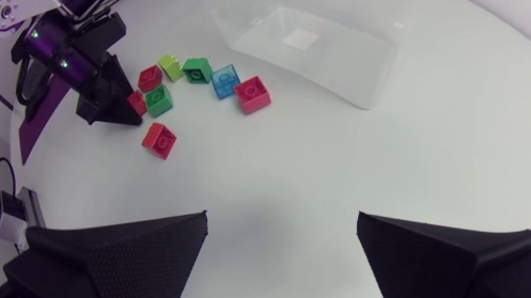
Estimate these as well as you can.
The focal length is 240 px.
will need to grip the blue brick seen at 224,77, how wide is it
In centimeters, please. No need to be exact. 3cm.
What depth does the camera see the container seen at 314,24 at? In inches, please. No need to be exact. 8in.
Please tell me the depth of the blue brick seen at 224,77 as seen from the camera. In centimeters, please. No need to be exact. 28cm.
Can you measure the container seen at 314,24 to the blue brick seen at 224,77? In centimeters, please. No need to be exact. 13cm.
